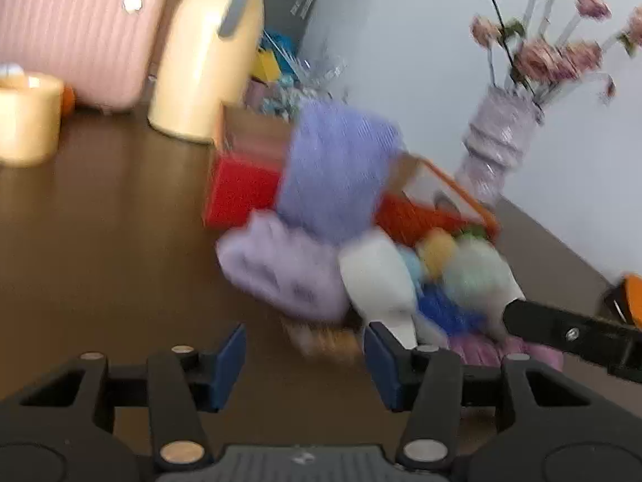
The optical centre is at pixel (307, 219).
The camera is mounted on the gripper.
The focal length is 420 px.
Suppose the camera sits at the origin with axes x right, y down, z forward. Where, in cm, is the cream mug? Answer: (-29.0, -12.0, 33.6)
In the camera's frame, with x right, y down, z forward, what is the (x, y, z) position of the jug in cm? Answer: (-13.6, -23.2, 53.7)
